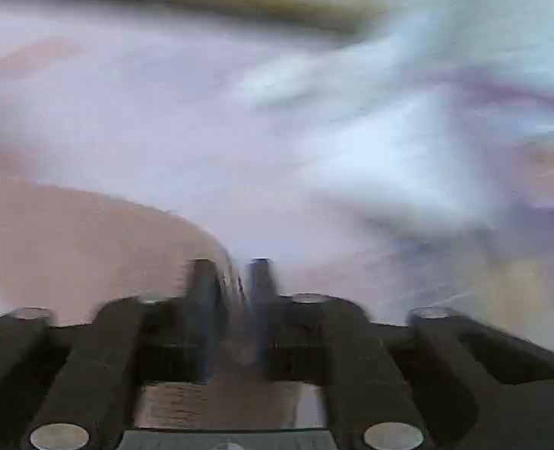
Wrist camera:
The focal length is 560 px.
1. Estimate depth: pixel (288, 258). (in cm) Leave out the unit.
30.1
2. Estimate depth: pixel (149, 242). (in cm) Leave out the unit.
15.6
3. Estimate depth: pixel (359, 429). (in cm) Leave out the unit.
6.3
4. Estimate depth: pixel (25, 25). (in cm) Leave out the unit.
40.2
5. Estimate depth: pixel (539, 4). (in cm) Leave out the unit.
84.9
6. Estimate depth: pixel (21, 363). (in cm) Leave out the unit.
7.3
